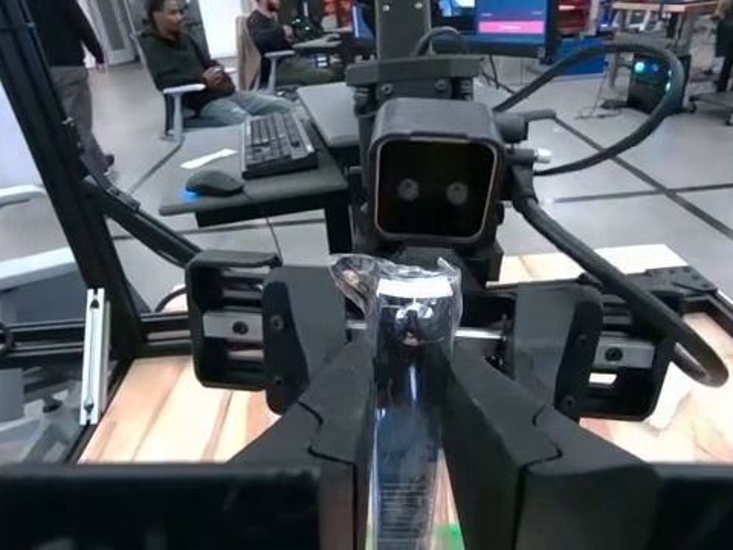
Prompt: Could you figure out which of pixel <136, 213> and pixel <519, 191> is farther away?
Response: Pixel <136, 213>.

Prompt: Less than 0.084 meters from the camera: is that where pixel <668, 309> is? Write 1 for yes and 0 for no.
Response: 0

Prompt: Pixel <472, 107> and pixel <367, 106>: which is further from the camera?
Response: Pixel <367, 106>.

